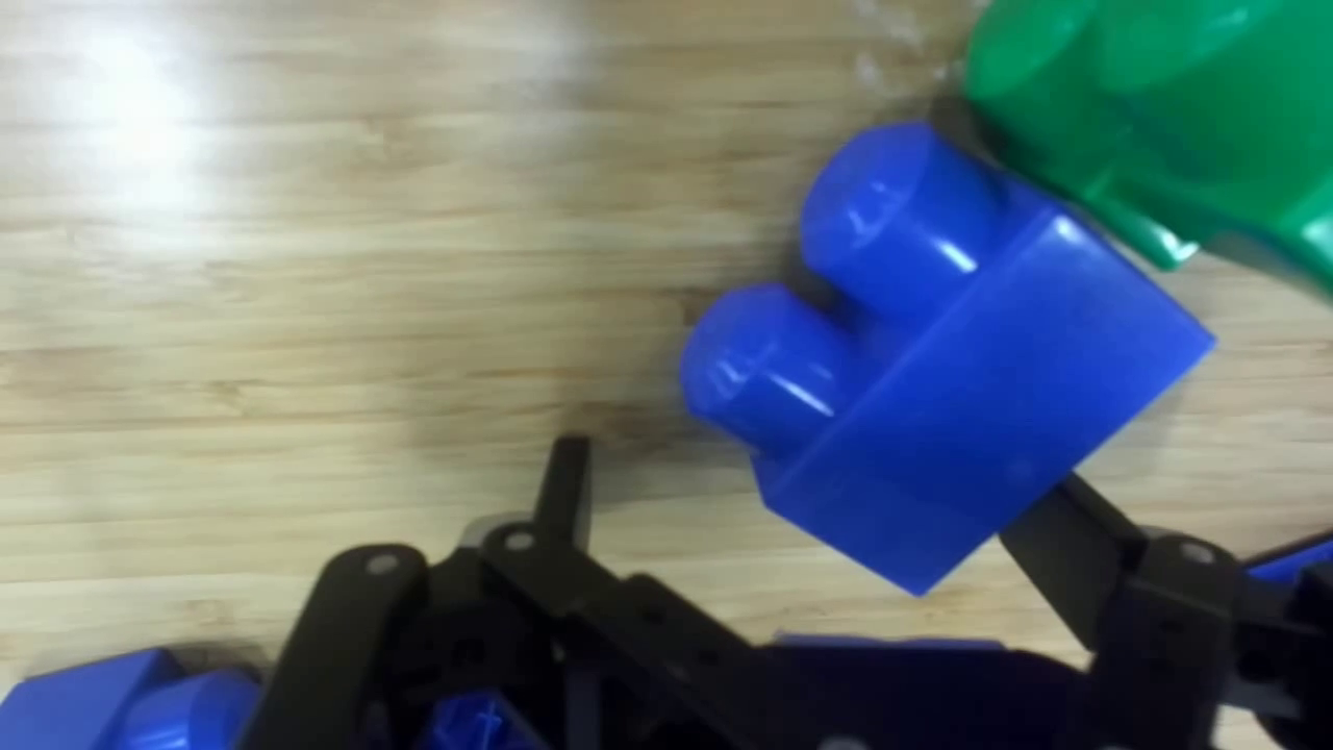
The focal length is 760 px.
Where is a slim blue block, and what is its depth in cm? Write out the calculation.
Position in the image: (923, 402)
Edges: (793, 522), (1061, 207)
Span in pixels = sqrt((1061 - 793)**2 + (522 - 207)**2) = 414 px
Actual span ~ 6.1 cm
Distance = focal length * actual span / span in pixels = 760 * 6.1 / 414 = 11.2 cm
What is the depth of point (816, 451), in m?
0.12
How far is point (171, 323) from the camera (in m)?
0.14
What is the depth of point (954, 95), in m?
0.13
